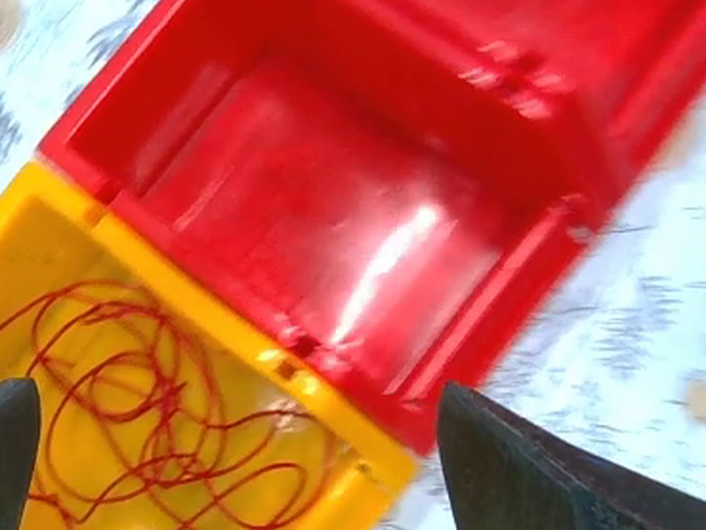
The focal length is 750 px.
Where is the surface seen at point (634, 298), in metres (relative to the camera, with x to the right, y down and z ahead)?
(0.115, 0.014, 0.327)

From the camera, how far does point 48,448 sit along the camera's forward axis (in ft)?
0.99

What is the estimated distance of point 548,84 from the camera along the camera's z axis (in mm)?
264

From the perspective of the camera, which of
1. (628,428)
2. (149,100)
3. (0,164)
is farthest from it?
(0,164)

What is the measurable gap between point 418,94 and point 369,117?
48mm

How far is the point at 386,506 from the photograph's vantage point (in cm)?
27.9

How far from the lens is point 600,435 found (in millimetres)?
314

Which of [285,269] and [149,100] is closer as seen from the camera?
[149,100]

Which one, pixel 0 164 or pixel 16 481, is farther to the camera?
pixel 0 164

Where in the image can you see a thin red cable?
[145,416]

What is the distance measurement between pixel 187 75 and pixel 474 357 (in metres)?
0.16

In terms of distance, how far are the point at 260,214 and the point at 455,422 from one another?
0.686 feet

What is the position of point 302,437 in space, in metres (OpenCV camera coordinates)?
(-0.021, 0.072, 0.307)

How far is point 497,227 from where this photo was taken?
0.33m

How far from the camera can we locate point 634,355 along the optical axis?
1.055 ft

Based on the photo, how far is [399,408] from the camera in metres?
0.27

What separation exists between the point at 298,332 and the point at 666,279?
0.17 meters

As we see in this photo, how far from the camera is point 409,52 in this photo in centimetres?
27.5
